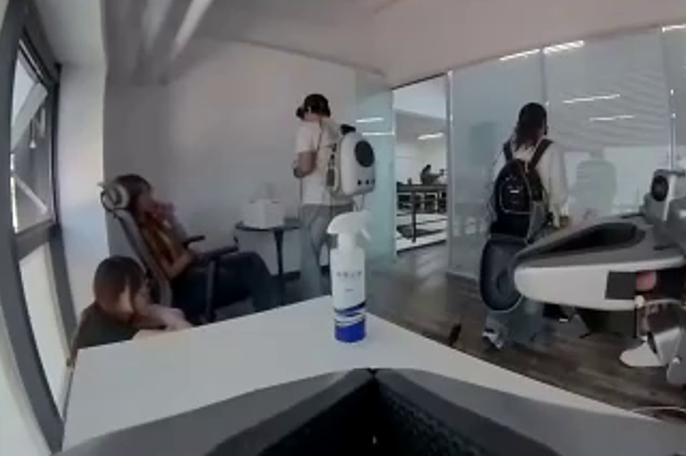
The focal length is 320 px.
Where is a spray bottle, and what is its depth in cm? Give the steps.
Position in the image: (346, 285)
Endpoints: (346, 215), (350, 341)
Span in pixels = sqrt((350 - 346)^2 + (341 - 215)^2) = 126 px
Actual span: about 23.0 cm
Depth = focal length * actual span / span in pixels = 320 * 23.0 / 126 = 58.4 cm
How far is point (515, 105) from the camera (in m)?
3.01
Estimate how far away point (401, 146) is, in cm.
426.2
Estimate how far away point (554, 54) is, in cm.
265.4
